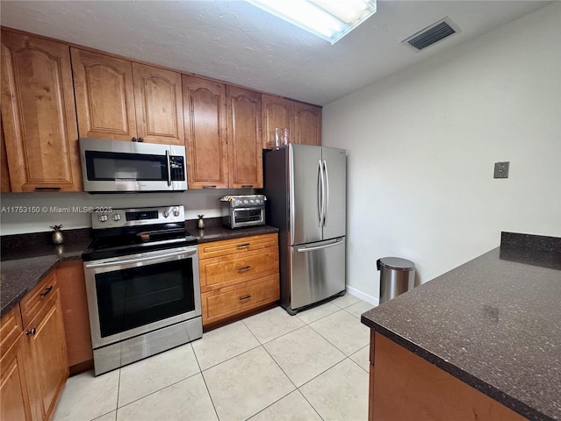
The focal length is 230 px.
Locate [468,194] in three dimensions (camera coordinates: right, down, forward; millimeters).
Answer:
(1473, -126, 1803)

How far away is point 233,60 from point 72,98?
4.09ft

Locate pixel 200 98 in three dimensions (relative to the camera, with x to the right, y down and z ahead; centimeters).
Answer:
(-77, -107, 221)

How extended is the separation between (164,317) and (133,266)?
1.66ft

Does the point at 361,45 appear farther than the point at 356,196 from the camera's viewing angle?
No

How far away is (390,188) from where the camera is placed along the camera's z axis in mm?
2347

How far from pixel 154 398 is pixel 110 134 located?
1.94 meters

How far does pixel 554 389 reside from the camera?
18.8 inches

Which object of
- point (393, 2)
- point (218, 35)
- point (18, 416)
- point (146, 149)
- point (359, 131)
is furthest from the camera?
point (359, 131)

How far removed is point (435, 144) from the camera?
1.97m

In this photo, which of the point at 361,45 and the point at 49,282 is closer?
the point at 49,282

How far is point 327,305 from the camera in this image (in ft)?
8.55

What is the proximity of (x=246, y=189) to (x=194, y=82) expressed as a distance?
4.03 ft

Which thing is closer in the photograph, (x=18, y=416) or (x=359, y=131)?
(x=18, y=416)

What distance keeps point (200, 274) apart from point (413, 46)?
8.28 feet

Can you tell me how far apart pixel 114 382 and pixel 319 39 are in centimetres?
284

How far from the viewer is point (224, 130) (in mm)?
2353

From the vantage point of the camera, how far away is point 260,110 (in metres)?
2.55

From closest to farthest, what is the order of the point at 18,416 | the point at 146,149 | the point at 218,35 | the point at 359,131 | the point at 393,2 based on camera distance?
the point at 18,416 → the point at 393,2 → the point at 218,35 → the point at 146,149 → the point at 359,131

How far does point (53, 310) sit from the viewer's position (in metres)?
1.43

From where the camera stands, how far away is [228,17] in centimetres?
145

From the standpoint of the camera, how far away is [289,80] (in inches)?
90.2

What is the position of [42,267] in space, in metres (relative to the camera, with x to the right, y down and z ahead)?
(-1.40, 0.33, 1.36)
